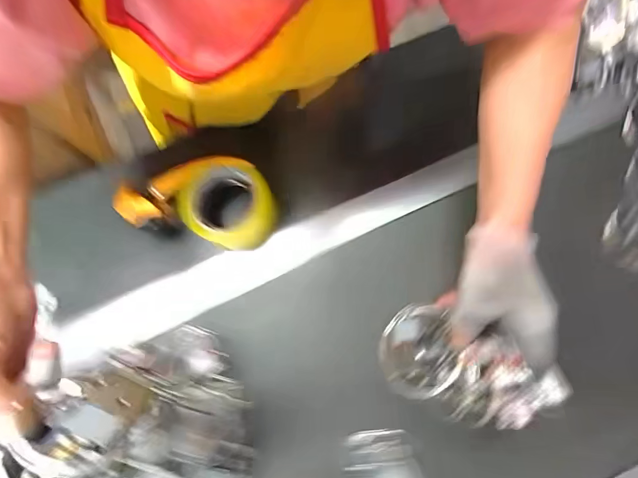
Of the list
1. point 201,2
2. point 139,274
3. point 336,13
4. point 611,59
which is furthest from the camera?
point 139,274

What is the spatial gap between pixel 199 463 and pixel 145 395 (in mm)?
100

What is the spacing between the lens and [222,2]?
20.6 cm

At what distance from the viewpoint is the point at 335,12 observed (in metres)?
0.238

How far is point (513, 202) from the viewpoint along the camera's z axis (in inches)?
11.27

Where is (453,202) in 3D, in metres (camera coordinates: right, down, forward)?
(0.183, -0.049, 0.484)

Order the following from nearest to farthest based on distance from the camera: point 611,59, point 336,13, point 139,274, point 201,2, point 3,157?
point 201,2
point 336,13
point 3,157
point 611,59
point 139,274

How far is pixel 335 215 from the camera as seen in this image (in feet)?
1.706

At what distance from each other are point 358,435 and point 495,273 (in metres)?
0.281

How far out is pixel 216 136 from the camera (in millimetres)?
535

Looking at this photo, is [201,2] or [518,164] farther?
[518,164]

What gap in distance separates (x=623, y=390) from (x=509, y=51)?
1.927ft

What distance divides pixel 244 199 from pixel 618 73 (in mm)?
525

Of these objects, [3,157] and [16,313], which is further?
[3,157]

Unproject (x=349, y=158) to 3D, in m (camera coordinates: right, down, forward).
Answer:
(0.047, -0.122, 0.548)

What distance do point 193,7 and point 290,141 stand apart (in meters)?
0.352

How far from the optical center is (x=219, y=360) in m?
0.432

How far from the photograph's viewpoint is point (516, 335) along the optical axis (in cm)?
29.1

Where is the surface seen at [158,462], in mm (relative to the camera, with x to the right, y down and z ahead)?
(-177, 248, 398)

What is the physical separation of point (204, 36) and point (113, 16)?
0.049m

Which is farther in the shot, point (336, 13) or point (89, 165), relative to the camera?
point (89, 165)

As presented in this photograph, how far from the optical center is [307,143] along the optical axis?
21.93 inches

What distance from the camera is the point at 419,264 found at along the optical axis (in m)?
0.496
